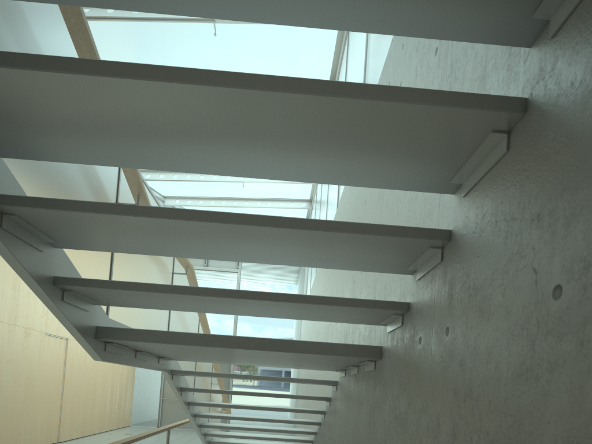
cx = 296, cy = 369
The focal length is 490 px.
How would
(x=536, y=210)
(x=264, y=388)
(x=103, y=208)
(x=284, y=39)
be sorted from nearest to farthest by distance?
1. (x=536, y=210)
2. (x=103, y=208)
3. (x=284, y=39)
4. (x=264, y=388)

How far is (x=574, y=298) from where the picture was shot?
915 mm

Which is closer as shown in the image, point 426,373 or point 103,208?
point 103,208

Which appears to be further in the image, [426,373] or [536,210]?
[426,373]

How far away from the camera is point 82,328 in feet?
7.86

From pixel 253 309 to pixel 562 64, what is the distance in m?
1.57

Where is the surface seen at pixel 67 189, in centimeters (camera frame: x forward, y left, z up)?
(218, 102, 80)

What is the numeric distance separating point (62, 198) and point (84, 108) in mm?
993

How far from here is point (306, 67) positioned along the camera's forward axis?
7348 millimetres

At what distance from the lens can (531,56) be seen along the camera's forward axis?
1.16 meters

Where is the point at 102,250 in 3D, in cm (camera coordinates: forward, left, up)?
(206, 81, 50)

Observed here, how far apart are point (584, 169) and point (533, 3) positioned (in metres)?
0.42

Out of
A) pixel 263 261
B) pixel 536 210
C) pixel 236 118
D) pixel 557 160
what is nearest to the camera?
pixel 557 160

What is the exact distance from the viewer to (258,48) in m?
6.93

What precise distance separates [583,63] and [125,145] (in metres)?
1.17

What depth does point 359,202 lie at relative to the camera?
386cm

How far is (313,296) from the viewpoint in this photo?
210cm

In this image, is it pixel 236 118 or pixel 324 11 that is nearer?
pixel 324 11

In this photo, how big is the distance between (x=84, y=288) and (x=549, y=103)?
1.80 metres

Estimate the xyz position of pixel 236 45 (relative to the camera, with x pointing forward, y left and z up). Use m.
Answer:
(6.86, 0.84, 4.51)

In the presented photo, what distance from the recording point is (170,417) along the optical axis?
563 inches

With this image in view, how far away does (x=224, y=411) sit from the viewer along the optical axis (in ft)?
29.8

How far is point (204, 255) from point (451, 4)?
1.24m
